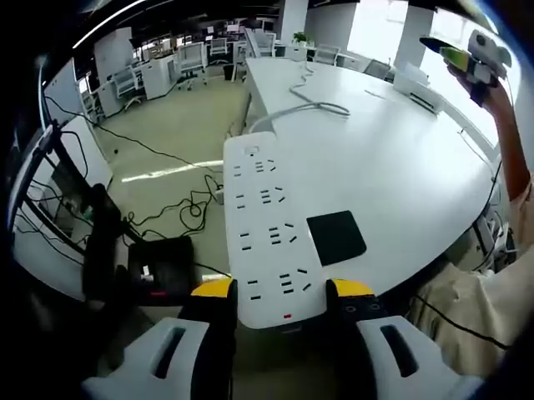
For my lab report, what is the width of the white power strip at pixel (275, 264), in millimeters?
Around 71 mm, I'd say.
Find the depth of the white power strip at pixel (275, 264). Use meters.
The camera is 0.133 m from the white power strip at pixel (275, 264).
